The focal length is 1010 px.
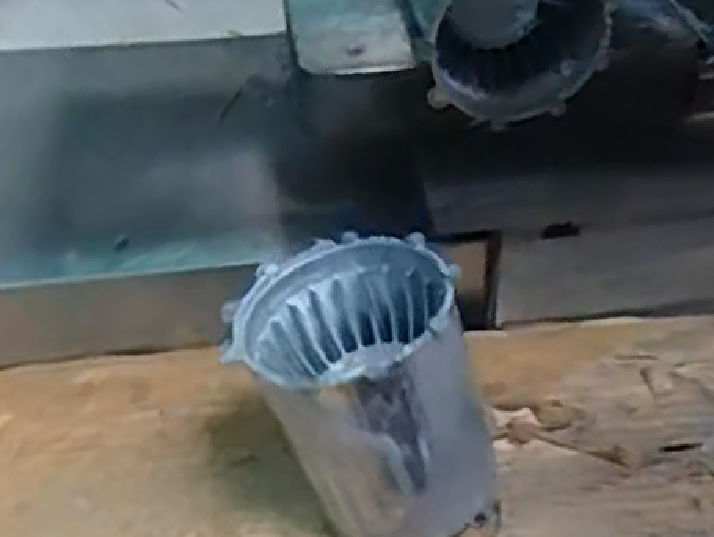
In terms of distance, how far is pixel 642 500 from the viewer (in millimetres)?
473

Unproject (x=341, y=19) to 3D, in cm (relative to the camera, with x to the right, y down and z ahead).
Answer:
(-0.8, -13.4, 54.8)

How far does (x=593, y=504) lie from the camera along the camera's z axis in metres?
0.47

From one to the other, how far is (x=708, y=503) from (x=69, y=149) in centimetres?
40.7

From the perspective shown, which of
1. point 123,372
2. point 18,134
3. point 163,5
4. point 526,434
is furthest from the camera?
point 163,5

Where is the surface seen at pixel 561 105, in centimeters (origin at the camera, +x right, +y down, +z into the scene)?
(10.8, -8.6, 52.7)

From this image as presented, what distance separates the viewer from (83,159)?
0.61 m

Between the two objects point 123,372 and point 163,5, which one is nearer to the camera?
point 123,372

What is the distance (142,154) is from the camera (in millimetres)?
623

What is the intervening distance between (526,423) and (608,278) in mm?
104

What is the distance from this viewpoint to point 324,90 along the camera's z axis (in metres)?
0.53

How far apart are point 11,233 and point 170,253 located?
0.291 ft

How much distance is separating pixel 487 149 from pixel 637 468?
183 mm

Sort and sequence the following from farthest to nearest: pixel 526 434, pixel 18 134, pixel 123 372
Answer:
pixel 18 134 > pixel 123 372 > pixel 526 434

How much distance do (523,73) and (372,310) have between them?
7.03 inches

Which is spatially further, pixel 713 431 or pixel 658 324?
pixel 658 324

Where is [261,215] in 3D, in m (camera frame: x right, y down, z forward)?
(-0.053, -0.029, 0.573)

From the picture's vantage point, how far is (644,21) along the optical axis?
1.779 ft

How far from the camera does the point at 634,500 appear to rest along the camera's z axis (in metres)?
0.47

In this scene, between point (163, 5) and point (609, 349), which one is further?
point (163, 5)

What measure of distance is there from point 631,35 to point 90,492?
0.36 metres

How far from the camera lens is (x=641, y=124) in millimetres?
534

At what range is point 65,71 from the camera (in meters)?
0.67
